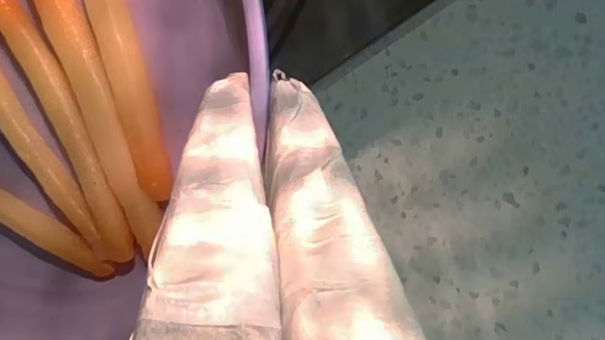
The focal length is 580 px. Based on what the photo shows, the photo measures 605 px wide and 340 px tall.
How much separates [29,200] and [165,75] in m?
0.066

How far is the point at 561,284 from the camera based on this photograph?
0.187 m

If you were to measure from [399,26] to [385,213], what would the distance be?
6.0 centimetres

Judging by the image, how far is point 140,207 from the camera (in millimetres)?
157

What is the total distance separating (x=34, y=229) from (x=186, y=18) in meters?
0.082

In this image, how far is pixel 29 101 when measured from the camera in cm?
16.3

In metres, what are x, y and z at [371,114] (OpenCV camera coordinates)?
(0.021, -0.018, 0.190)

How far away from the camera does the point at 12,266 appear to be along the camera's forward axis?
0.180 meters

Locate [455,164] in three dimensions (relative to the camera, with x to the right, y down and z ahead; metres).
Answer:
(0.045, -0.002, 0.185)

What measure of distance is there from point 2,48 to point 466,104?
0.140 meters

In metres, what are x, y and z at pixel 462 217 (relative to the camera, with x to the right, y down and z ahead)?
(0.047, 0.014, 0.190)

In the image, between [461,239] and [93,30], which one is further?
[461,239]

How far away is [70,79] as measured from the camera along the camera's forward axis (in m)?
0.149

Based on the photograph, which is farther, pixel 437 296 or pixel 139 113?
pixel 437 296

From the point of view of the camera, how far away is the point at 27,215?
170 mm

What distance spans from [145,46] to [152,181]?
0.036m

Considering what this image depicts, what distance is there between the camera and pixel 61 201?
0.543 ft

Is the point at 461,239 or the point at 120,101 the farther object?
the point at 461,239

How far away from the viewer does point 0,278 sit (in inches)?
7.03

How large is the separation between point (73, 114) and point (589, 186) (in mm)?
144

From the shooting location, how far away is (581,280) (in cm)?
18.5
